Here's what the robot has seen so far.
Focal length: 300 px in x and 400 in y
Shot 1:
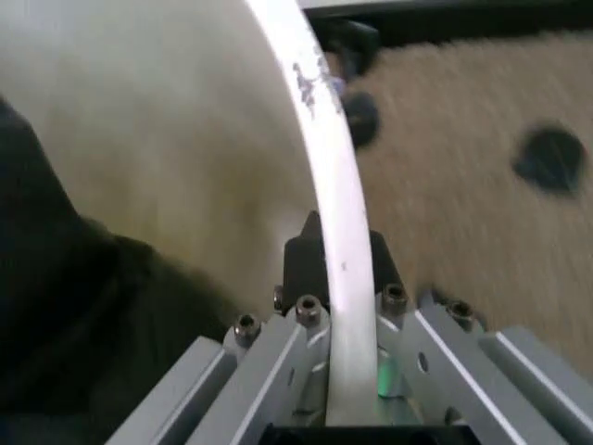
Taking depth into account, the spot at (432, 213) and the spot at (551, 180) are 11.7 cm apart.
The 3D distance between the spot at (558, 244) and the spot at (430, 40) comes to 22.0 cm.
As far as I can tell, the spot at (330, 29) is 38.1 cm from the camera.
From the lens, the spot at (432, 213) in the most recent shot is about 32.5 cm away.
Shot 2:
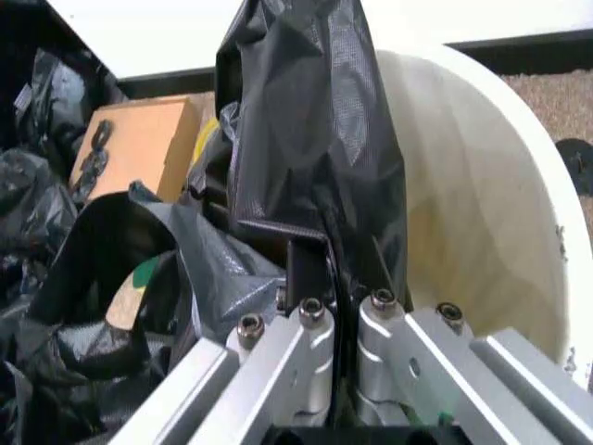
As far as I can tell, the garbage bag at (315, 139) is 13.0 cm from the camera.
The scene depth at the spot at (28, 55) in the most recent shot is 68.9 cm.
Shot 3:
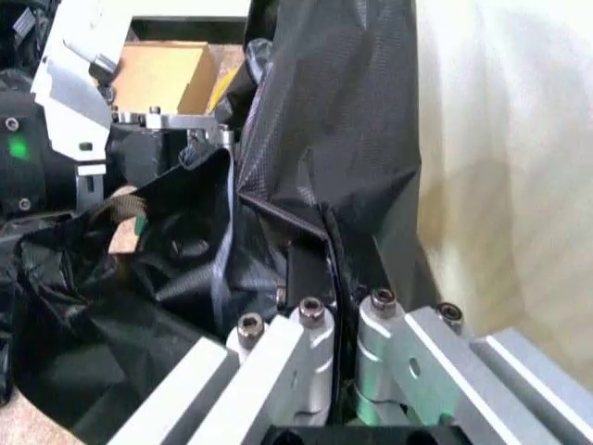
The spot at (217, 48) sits 64.8 cm from the camera.
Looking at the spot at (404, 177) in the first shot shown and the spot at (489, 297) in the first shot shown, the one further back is the spot at (404, 177) in the first shot shown.
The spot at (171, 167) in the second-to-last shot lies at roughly 60.4 cm from the camera.
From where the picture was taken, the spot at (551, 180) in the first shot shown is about 30.3 cm away.
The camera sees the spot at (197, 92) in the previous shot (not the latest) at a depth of 70.4 cm.
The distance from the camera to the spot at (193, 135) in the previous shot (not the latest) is 64.6 cm.
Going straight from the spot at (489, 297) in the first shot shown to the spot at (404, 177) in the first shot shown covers 12.5 cm.
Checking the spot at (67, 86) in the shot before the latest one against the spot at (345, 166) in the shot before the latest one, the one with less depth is the spot at (345, 166) in the shot before the latest one.
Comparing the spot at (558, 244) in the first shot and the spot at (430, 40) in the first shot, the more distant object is the spot at (430, 40) in the first shot.
